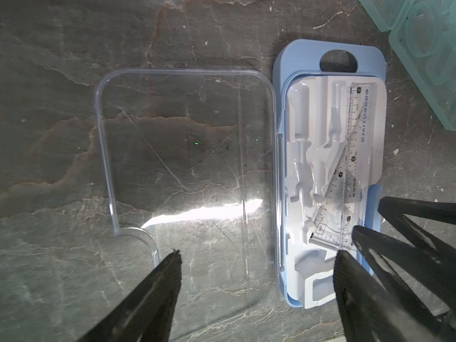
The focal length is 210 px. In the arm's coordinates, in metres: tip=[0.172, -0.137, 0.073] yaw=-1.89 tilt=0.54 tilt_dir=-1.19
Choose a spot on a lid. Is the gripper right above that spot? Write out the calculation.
Lid: at (185, 123)
Going straight down, the gripper lands at: (221, 213)
Error right in the image ≈ -0.022 m
Error up in the image ≈ 0.061 m
Image right, in the arm's axes = (cos(yaw), sin(yaw)) = (cos(-1.89), sin(-1.89)) = (-0.314, -0.949)
Image up, in the arm's axes = (-sin(yaw), cos(yaw)) = (0.949, -0.314)
Move = error right × image right + error up × image up = -0.022 × (-0.314, -0.949) + 0.061 × (0.949, -0.314) = (0.065, 0.002) m
Goal = tip + move = (0.172, -0.137) + (0.065, 0.002) = (0.237, -0.135) m
Length of the move = √(0.065² + 0.002²) = 0.065 m
Lined up (within 0.02 m)? 0.065 ≥ 0.02, so no
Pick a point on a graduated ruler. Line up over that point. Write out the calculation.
Graduated ruler: at (339, 214)
Going straight down, the gripper lands at: (221, 213)
Error right in the image ≈ 0.097 m
Error up in the image ≈ -0.011 m
Image right, in the arm's axes = (cos(yaw), sin(yaw)) = (cos(-1.89), sin(-1.89)) = (-0.314, -0.949)
Image up, in the arm's axes = (-sin(yaw), cos(yaw)) = (0.949, -0.314)
Move = error right × image right + error up × image up = 0.097 × (-0.314, -0.949) + (-0.011) × (0.949, -0.314) = (-0.041, -0.089) m
Goal = tip + move = (0.172, -0.137) + (-0.041, -0.089) = (0.131, -0.226) m
Length of the move = √((-0.041)² + (-0.089)²) = 0.098 m
Lined up before moving (within 0.02 m)? 0.098 ≥ 0.02, so no
